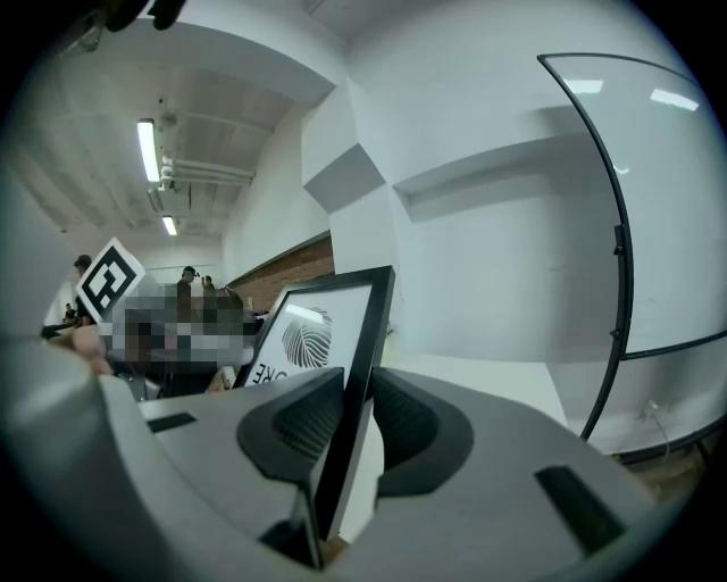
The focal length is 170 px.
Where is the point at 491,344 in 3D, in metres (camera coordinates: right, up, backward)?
(0.547, -0.263, -0.614)

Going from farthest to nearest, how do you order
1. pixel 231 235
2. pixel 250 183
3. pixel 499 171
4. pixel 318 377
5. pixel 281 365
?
pixel 231 235 → pixel 250 183 → pixel 499 171 → pixel 281 365 → pixel 318 377

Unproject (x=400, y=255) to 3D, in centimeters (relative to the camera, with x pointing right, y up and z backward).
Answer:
(15.2, 11.8, -69.3)

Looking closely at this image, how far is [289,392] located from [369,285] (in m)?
0.103

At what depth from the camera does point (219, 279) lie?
3578 millimetres

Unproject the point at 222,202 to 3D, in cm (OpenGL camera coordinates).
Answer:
(-270.6, 154.7, -255.6)

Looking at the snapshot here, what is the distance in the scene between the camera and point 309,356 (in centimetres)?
13.4

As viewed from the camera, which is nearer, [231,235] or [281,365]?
[281,365]

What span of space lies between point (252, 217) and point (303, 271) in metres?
1.279

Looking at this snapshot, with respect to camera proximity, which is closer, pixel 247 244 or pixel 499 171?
pixel 499 171

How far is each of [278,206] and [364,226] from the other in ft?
3.809

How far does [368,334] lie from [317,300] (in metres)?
0.063

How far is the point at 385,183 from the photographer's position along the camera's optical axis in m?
0.675

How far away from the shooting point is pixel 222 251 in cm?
361.4

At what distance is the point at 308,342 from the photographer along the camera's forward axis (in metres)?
0.140

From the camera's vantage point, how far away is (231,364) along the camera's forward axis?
13.3 cm

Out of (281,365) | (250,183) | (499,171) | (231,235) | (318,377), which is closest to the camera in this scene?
(318,377)

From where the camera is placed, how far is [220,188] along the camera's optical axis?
2.175 m

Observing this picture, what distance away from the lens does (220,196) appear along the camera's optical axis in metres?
2.371

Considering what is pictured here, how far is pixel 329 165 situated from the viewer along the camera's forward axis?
26.17 inches

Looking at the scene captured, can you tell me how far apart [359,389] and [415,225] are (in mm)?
814

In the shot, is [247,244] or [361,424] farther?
[247,244]

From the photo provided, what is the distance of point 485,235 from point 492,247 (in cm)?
5.4
